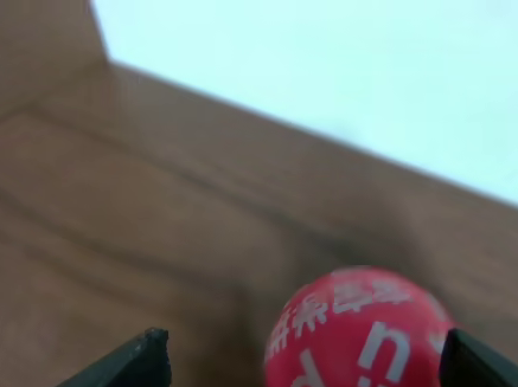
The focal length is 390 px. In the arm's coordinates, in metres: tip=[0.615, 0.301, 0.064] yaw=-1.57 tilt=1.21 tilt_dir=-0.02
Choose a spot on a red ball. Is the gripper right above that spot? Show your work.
Red ball: at (358, 348)
Where the gripper would land: (294, 359)
Offset right in the image ≈ 0.016 m
Offset up in the image ≈ 0.001 m
Image right, in the arm's axes = (cos(yaw), sin(yaw)) = (cos(-1.57), sin(-1.57)) = (0.001, -1.000)
Image up, in the arm's axes = (-sin(yaw), cos(yaw)) = (1.000, 0.001)
Move = offset right × image right + offset up × image up = 0.016 × (0.001, -1.000) + 0.001 × (1.000, 0.001) = (0.001, -0.016) m
New position = tip + move = (0.615, 0.301) + (0.001, -0.016) = (0.616, 0.285) m
Length of the move = √(0.001² + (-0.016)²) = 0.016 m
Lined up (within 0.02 m)? 0.016 < 0.02, so yes
